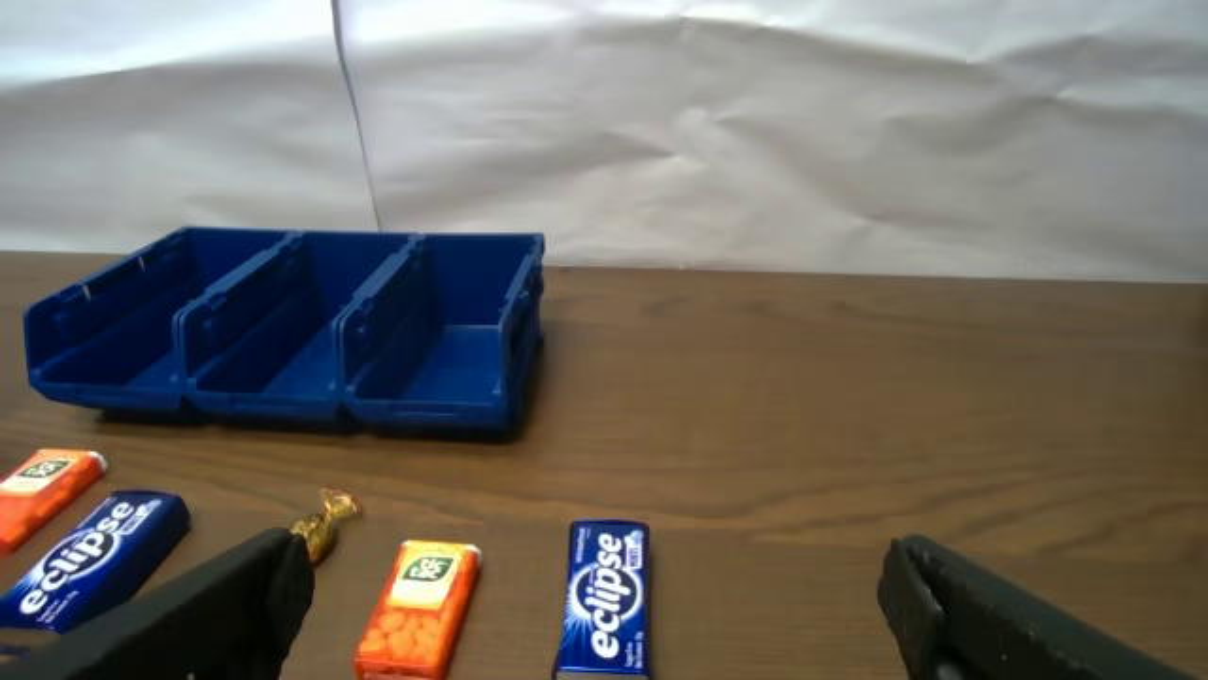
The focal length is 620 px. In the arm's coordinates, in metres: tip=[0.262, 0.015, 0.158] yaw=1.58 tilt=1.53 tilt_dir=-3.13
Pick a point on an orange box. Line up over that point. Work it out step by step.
Orange box: pixel (419, 609)
Spot straight below the gripper: below the picture
Error right in the picture ~ -0.082 m
Error up in the picture ~ 0.100 m
Picture right, in the arm's axes = (cos(yaw), sin(yaw)) = (cos(1.58), sin(1.58)) = (-0.009, 1.000)
Picture up, in the arm's axes = (-sin(yaw), cos(yaw)) = (-1.000, -0.009)
Move = error right * picture right + error up * picture up = -0.082 * (-0.009, 1.000) + 0.100 * (-1.000, -0.009) = (-0.099, -0.083) m
New position = tip + move = (0.262, 0.015) + (-0.099, -0.083) = (0.163, -0.068) m
Distance to move = sqrt((-0.099)**2 + (-0.083)**2) = 0.129 m
Lined up before moving (within 0.02 m)? 0.129 >= 0.02, so no
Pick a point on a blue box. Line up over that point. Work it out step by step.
Blue box: pixel (604, 595)
Spot straight below the gripper: below the picture
Error right in the picture ~ -0.002 m
Error up in the picture ~ 0.103 m
Picture right, in the arm's axes = (cos(yaw), sin(yaw)) = (cos(1.58), sin(1.58)) = (-0.009, 1.000)
Picture up, in the arm's axes = (-sin(yaw), cos(yaw)) = (-1.000, -0.009)
Move = error right * picture right + error up * picture up = -0.002 * (-0.009, 1.000) + 0.103 * (-1.000, -0.009) = (-0.103, -0.003) m
New position = tip + move = (0.262, 0.015) + (-0.103, -0.003) = (0.159, 0.012) m
Distance to move = sqrt((-0.103)**2 + (-0.003)**2) = 0.103 m
Lined up before moving (within 0.02 m)? 0.103 >= 0.02, so no
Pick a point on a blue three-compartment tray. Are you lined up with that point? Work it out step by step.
Blue three-compartment tray: pixel (284, 331)
Spot straight below the gripper: below the picture
Error right in the picture ~ -0.246 m
Error up in the picture ~ 0.329 m
Picture right, in the arm's axes = (cos(yaw), sin(yaw)) = (cos(1.58), sin(1.58)) = (-0.009, 1.000)
Picture up, in the arm's axes = (-sin(yaw), cos(yaw)) = (-1.000, -0.009)
Move = error right * picture right + error up * picture up = -0.246 * (-0.009, 1.000) + 0.329 * (-1.000, -0.009) = (-0.327, -0.249) m
New position = tip + move = (0.262, 0.015) + (-0.327, -0.249) = (-0.065, -0.234) m
Distance to move = sqrt((-0.327)**2 + (-0.249)**2) = 0.411 m
Lined up (within 0.02 m)? 0.411 >= 0.02, so no
